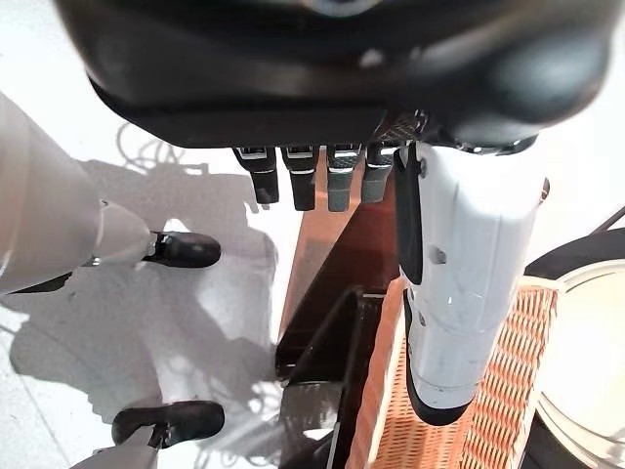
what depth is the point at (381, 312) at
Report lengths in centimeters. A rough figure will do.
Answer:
35
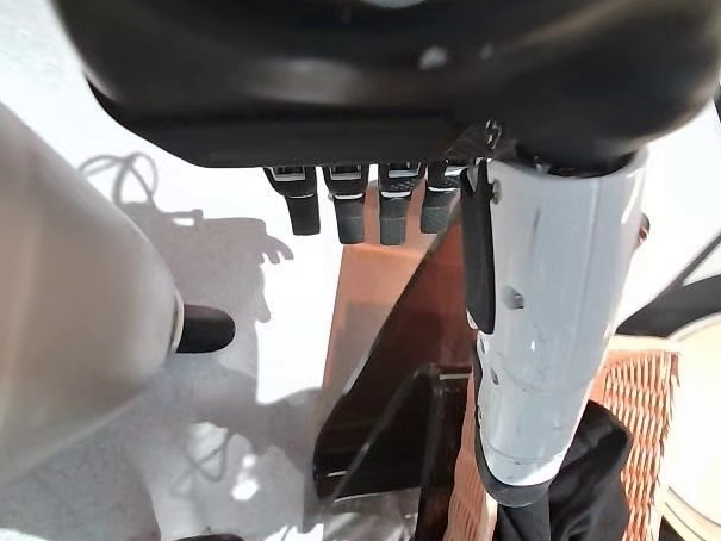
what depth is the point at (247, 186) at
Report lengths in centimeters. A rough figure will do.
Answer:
56
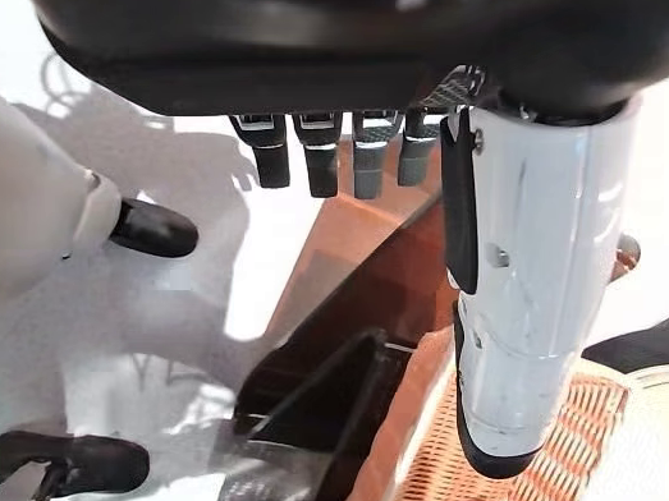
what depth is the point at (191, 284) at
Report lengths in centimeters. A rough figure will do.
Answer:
56
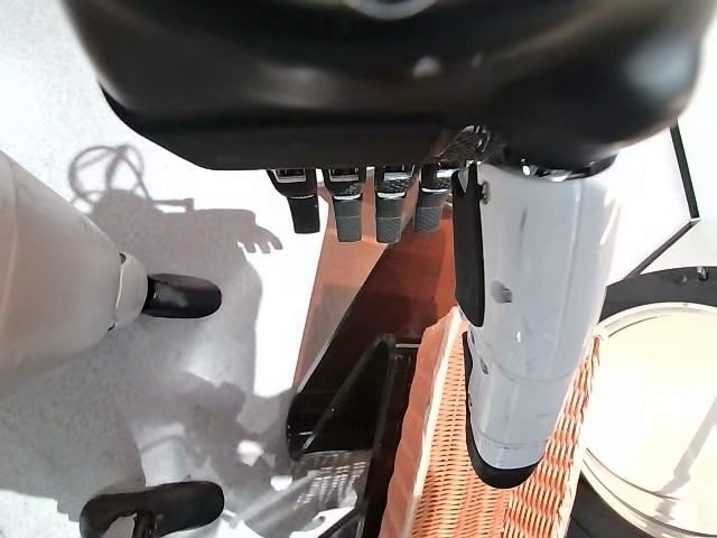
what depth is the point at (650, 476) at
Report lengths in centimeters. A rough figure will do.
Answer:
42
